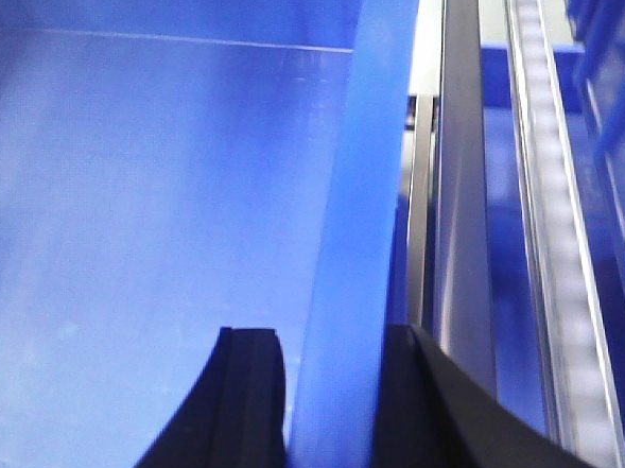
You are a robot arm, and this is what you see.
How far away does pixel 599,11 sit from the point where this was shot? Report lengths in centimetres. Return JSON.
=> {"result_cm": 43.0}
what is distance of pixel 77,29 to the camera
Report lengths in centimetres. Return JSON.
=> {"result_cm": 35.0}
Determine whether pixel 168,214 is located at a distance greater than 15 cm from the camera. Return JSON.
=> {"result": true}
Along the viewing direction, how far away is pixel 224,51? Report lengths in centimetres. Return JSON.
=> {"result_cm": 33.3}
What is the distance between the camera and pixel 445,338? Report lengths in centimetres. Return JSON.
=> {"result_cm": 31.1}
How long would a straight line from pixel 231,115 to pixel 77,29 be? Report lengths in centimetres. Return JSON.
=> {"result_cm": 13.2}
